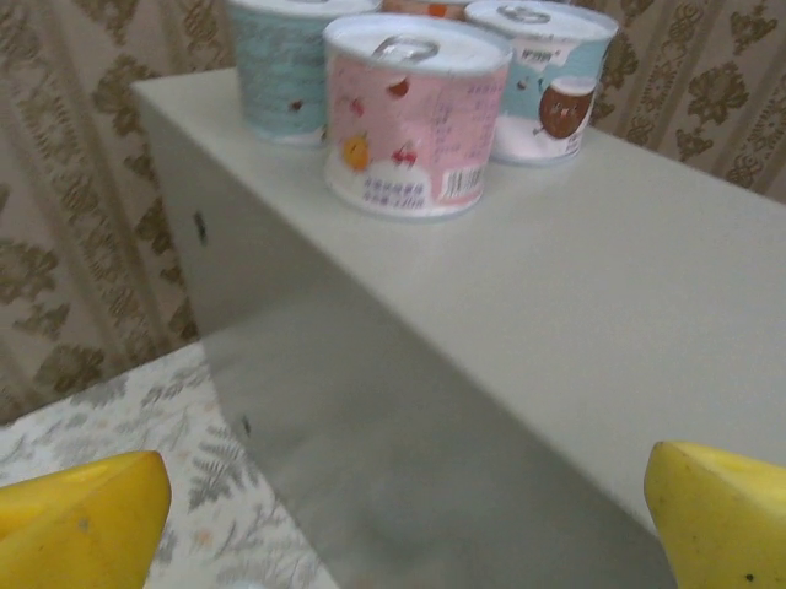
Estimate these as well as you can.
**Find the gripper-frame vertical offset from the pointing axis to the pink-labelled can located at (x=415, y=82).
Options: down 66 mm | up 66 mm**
up 66 mm

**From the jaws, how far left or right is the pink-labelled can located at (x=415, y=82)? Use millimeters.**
right 4 mm

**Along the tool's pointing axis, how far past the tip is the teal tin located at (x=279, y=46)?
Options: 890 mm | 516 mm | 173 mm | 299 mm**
173 mm

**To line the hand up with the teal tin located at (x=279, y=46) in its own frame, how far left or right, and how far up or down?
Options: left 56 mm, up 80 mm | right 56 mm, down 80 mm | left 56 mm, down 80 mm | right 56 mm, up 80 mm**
left 56 mm, up 80 mm

